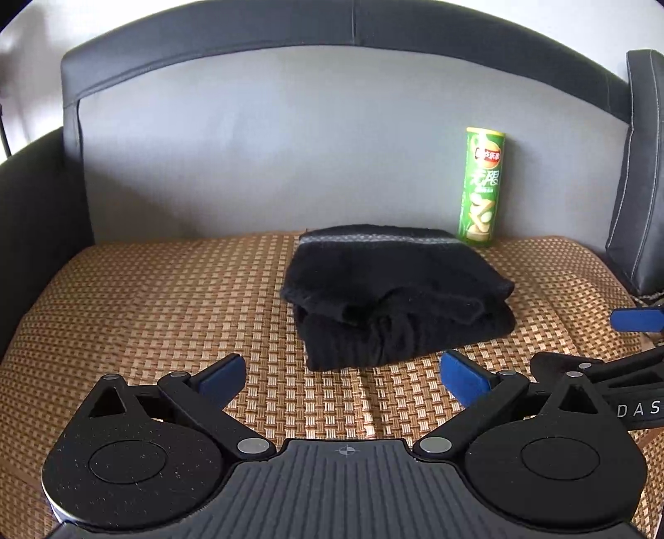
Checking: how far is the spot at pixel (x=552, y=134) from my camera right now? 0.400 meters.
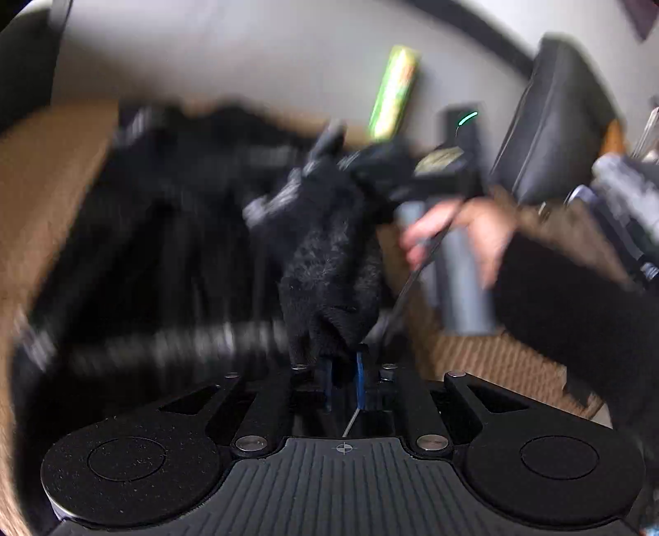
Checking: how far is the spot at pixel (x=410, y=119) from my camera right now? 0.672 meters.
